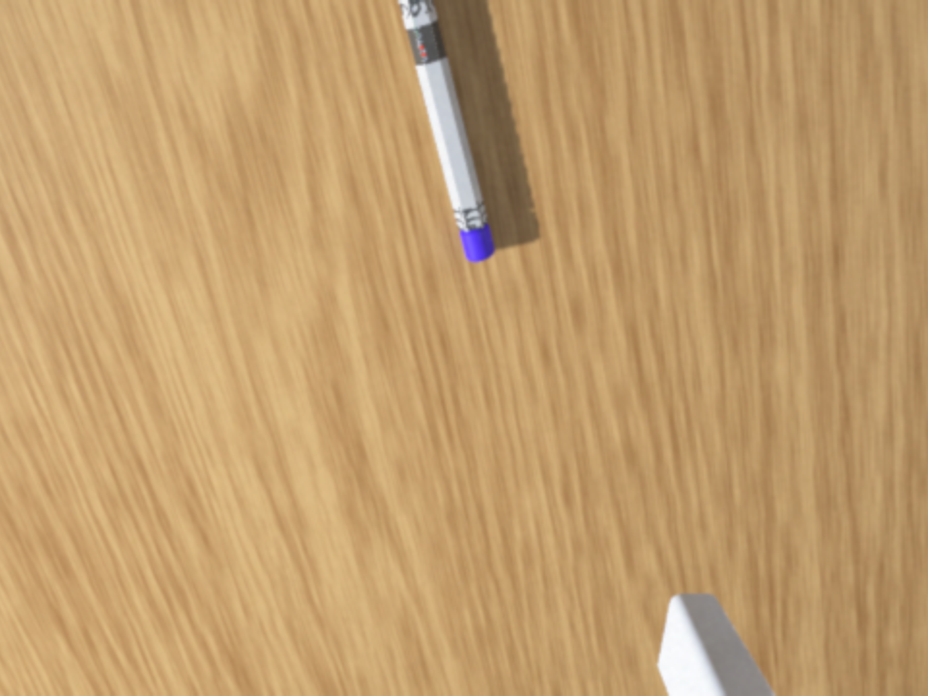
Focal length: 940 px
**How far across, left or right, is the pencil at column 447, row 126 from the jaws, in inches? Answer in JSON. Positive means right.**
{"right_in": 1.3}

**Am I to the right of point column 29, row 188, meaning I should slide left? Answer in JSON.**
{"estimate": true}

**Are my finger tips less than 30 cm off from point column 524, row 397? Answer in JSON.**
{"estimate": true}

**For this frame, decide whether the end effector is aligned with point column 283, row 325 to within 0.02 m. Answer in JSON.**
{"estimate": false}

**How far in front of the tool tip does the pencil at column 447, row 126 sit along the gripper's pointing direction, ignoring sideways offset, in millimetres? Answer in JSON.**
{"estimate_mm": 167}

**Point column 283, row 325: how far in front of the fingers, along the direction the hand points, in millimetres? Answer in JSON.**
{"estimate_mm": 174}

